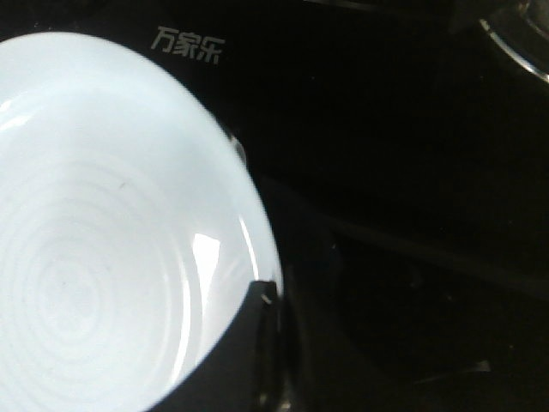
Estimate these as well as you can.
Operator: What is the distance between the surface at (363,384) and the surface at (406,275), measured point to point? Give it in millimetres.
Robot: roughly 136 millimetres
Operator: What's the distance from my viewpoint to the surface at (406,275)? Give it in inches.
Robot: roughly 8 inches
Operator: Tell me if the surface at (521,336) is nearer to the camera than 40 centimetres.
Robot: yes
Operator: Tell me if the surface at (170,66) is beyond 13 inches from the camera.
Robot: no
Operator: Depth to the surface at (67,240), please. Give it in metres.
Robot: roughly 0.16 metres
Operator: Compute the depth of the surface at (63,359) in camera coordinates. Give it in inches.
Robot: roughly 6 inches
